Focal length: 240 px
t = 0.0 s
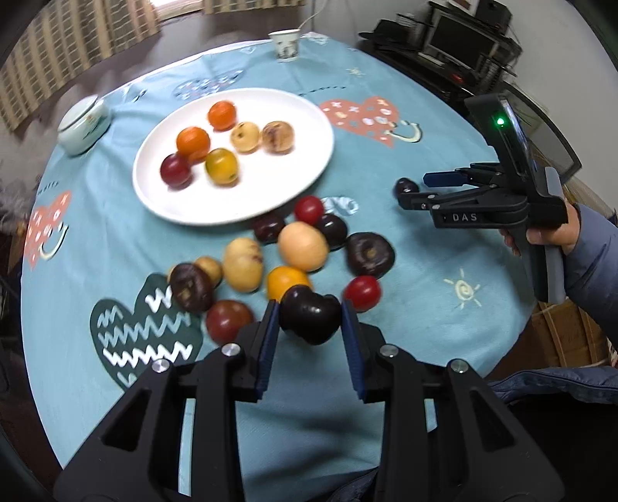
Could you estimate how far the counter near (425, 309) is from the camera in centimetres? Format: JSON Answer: {"answer_cm": 20.4}
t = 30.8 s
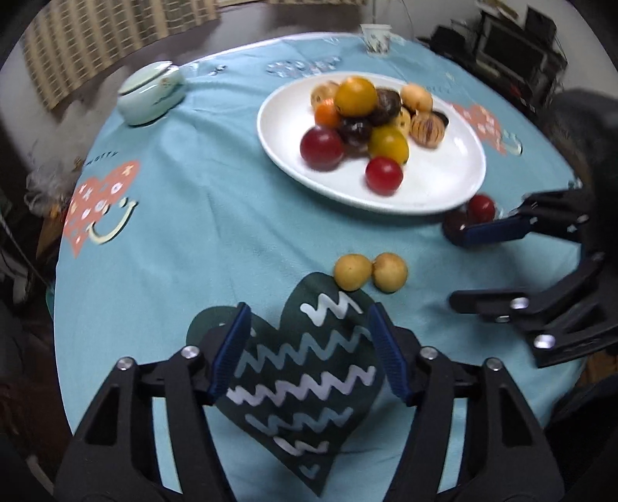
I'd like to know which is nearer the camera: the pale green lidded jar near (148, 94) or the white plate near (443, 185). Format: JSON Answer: {"answer": "white plate"}
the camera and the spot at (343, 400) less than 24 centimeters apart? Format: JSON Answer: {"answer": true}
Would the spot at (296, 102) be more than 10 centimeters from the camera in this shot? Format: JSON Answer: {"answer": true}
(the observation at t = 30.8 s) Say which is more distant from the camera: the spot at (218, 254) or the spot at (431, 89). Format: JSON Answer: {"answer": "spot at (431, 89)"}
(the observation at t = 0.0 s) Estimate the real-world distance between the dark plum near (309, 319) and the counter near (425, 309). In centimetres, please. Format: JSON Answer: {"answer_cm": 14.7}
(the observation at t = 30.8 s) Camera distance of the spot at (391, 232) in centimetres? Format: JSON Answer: {"answer_cm": 18.8}
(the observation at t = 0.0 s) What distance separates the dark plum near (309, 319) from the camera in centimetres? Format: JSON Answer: {"answer_cm": 11.3}
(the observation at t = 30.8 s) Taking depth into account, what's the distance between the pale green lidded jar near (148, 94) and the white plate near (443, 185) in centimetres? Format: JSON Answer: {"answer_cm": 43.2}
